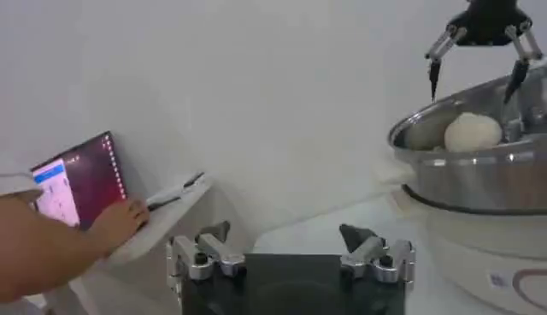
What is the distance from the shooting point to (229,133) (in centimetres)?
77.1

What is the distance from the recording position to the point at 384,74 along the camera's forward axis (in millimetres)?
654

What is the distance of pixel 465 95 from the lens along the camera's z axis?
0.464 meters

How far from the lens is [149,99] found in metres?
0.789

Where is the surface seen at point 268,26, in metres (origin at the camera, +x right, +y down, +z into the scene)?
(-0.007, -0.313, 0.674)

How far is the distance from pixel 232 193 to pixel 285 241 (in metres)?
0.210

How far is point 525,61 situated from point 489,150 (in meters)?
0.195

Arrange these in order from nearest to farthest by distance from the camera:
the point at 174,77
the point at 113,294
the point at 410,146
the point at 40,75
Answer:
the point at 410,146
the point at 174,77
the point at 40,75
the point at 113,294

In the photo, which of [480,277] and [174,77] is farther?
[174,77]

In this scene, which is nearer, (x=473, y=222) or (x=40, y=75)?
(x=473, y=222)

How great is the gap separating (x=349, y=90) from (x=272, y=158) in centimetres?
26.4

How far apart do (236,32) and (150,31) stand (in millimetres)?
234

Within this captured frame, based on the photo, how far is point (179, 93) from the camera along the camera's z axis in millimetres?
766

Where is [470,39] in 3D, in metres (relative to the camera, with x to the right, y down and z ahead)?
(0.268, -0.159, 0.377)

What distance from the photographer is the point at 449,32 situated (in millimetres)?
389

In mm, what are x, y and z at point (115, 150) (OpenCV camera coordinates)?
(-474, -23, 854)

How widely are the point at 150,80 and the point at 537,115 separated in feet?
2.702

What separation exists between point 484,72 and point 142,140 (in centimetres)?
88.5

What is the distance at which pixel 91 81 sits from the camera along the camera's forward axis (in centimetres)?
81.0

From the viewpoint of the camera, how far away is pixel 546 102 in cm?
41.1

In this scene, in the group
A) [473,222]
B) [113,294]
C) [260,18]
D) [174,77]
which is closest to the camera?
[473,222]

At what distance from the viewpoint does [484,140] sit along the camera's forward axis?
0.413 meters

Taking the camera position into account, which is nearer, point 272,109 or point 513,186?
point 513,186
